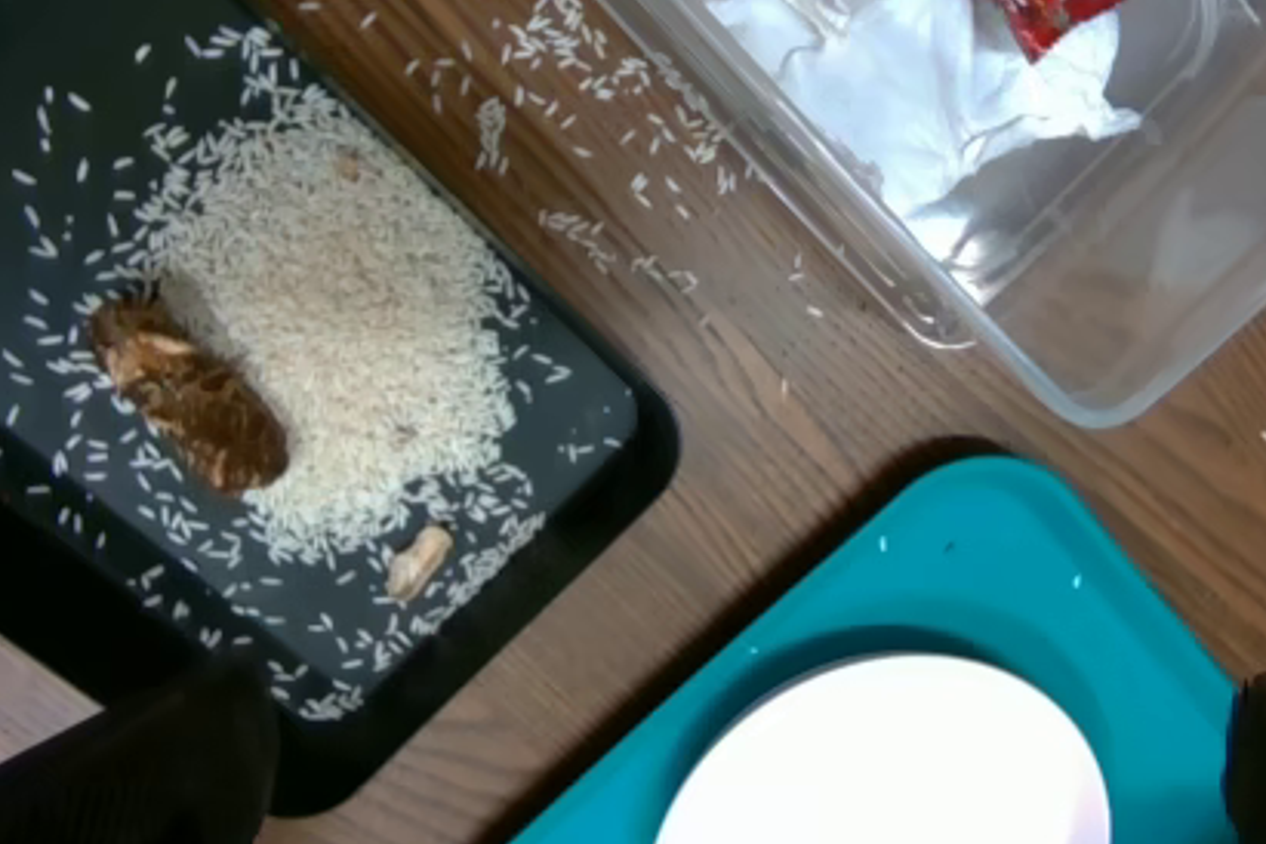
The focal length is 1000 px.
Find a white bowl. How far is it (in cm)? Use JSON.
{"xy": [897, 790], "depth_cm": 39.6}
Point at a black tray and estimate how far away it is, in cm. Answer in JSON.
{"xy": [112, 596], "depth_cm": 32.2}
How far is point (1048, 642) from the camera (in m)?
0.401
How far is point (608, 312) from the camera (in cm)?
34.3
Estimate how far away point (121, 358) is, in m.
0.301
